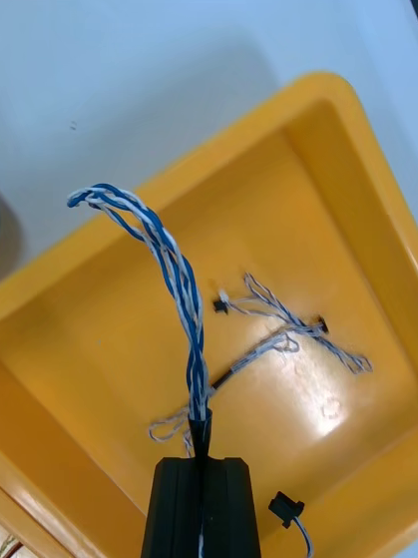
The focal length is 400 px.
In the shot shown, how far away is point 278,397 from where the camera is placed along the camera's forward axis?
1.093 feet

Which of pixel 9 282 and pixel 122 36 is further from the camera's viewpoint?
pixel 122 36

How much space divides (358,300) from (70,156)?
0.824 feet

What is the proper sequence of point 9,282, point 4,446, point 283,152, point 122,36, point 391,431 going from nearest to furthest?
point 9,282 < point 4,446 < point 122,36 < point 283,152 < point 391,431

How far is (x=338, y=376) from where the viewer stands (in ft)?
1.121

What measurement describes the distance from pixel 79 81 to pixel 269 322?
0.223 m

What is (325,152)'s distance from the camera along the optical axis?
268mm

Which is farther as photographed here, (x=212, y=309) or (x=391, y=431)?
(x=391, y=431)

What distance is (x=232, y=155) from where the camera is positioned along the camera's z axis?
22.5cm

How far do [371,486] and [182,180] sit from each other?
0.314m

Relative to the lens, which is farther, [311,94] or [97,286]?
[97,286]

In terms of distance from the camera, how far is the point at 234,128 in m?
0.222

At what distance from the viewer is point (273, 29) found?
0.926 ft

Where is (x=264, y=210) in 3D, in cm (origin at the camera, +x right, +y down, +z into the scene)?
(4.2, -5.2, 30.1)

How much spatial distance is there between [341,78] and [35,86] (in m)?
0.193

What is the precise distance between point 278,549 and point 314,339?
193 mm

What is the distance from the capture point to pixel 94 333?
0.291m

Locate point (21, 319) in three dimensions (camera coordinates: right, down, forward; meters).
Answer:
(-0.134, 0.029, 0.278)

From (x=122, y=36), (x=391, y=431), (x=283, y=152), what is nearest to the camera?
(x=122, y=36)

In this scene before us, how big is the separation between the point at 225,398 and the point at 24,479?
0.155 m

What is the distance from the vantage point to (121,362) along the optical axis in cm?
29.9

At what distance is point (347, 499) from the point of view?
0.350 m

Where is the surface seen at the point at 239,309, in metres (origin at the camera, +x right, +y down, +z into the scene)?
(0.024, 0.024, 0.309)
